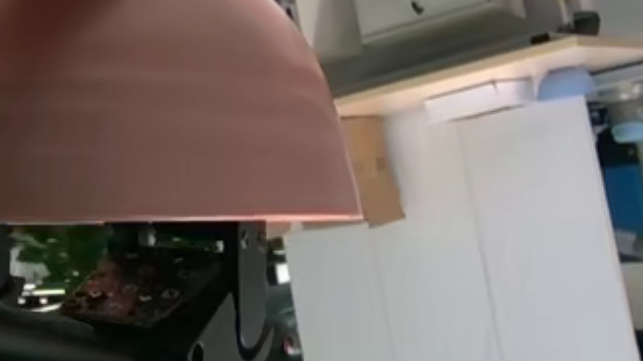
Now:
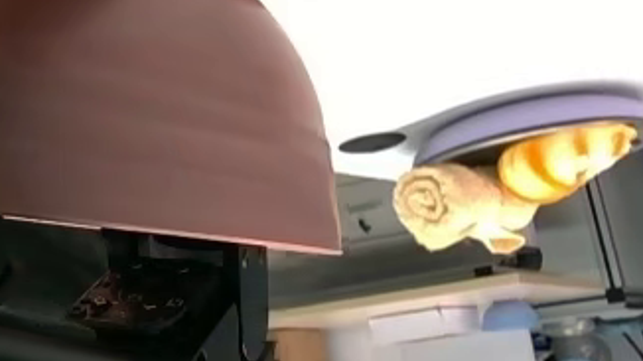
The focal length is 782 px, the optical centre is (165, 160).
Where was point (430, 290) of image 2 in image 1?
[486, 64]
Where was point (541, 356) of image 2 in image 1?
[595, 127]
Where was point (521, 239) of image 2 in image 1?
out of view
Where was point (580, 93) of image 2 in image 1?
out of view
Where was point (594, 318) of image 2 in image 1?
out of view
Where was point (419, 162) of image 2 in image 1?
out of view
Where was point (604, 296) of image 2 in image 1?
out of view
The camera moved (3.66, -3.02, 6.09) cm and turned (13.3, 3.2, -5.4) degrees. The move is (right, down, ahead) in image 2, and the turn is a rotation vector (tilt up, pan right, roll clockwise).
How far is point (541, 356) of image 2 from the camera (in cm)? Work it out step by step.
In image 1: (595, 127)
Lens distortion: small
Without the rotation = (595, 127) rotated by (-13.3, -3.2, 5.4) degrees = (541, 347)
Shift in y = 347 − 356 = -9 px, too small to triangulate
Depth ≈ 216.7 cm
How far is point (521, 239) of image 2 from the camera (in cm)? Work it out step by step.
In image 1: out of view, so can't triangulate
Depth ≈ 67.9 cm
